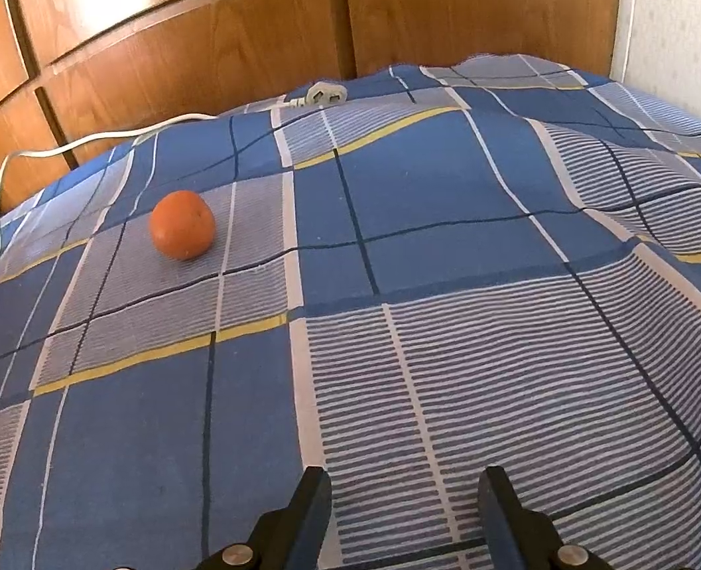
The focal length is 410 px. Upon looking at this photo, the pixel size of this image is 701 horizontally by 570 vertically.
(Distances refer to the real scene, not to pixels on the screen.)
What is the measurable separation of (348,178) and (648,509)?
9.58 inches

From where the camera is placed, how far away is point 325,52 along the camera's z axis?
44.2 centimetres

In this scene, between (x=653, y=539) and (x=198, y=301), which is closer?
(x=653, y=539)

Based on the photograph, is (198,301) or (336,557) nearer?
(336,557)

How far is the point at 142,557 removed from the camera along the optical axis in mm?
105

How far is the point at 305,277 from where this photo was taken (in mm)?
197

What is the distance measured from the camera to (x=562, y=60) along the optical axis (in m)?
0.464

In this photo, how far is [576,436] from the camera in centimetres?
11.4

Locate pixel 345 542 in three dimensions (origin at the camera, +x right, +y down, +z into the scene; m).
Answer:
(-0.003, 0.074, 0.102)

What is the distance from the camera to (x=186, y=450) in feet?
0.448

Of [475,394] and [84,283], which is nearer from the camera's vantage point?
[475,394]

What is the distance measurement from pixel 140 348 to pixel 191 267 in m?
0.060

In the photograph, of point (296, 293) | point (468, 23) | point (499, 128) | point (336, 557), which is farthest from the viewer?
point (468, 23)

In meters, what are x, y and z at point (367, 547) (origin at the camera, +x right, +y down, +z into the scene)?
(0.003, 0.075, 0.100)

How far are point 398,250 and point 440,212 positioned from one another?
0.133 ft

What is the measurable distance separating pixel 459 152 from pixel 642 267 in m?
0.138

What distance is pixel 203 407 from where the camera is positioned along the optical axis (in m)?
0.150

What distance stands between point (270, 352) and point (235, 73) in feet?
1.358

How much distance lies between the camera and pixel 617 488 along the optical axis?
96mm

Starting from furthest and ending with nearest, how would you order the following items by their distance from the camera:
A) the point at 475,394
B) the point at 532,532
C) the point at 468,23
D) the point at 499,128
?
the point at 468,23 → the point at 499,128 → the point at 475,394 → the point at 532,532

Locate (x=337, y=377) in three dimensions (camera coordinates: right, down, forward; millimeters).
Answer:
(-5, 34, 149)

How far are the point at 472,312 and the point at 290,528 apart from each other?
11.5 centimetres

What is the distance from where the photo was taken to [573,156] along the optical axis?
0.222 m
